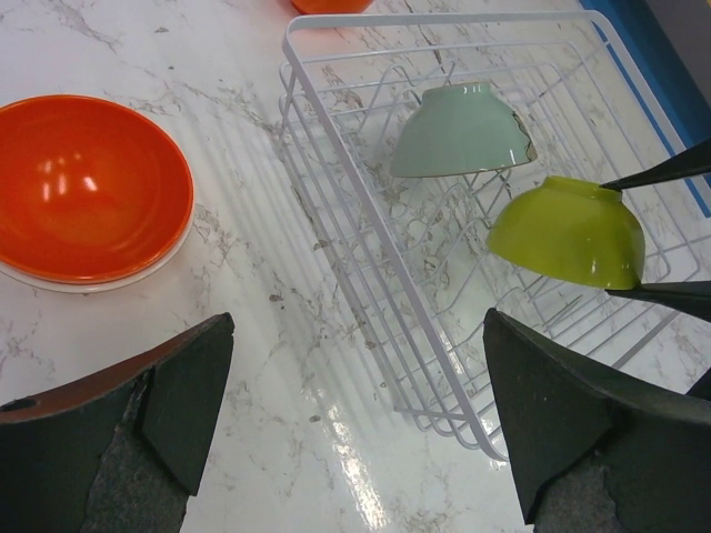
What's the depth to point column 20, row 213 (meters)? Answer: Estimated at 0.247 meters.
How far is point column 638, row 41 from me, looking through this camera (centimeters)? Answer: Close to 74.3 centimeters.
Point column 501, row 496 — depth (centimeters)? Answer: Depth: 36.4 centimeters.
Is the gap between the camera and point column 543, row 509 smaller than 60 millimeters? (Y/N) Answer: N
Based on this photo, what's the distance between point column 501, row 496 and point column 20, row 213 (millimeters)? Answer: About 403 millimeters apart.
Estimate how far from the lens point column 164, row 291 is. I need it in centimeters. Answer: Roughly 30.2 centimeters from the viewpoint.
